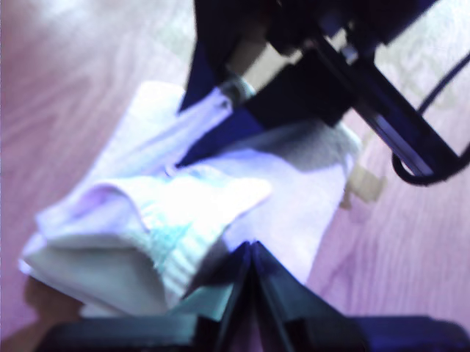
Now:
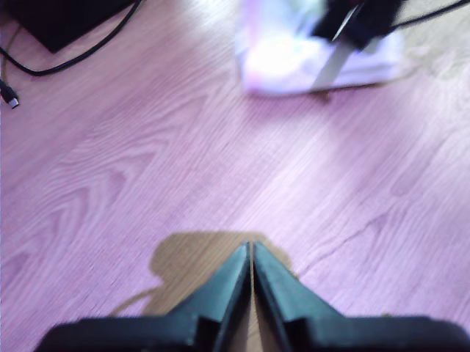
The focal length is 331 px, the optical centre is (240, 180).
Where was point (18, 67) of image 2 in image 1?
out of view
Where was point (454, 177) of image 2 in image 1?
hidden
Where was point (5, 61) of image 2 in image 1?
out of view
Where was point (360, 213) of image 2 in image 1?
[319, 260]
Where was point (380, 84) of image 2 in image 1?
hidden
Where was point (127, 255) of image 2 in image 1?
out of view
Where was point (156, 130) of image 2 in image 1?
out of view
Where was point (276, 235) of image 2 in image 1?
hidden
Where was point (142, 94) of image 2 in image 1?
out of view
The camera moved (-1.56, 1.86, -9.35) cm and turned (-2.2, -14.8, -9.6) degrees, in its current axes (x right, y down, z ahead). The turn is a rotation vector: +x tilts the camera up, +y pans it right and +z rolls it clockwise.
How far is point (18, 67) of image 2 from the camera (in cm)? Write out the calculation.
In image 1: out of view, so can't triangulate
Depth ~ 34.3 cm
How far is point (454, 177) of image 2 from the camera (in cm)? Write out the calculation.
In image 1: hidden, so can't triangulate
Depth ~ 24.9 cm
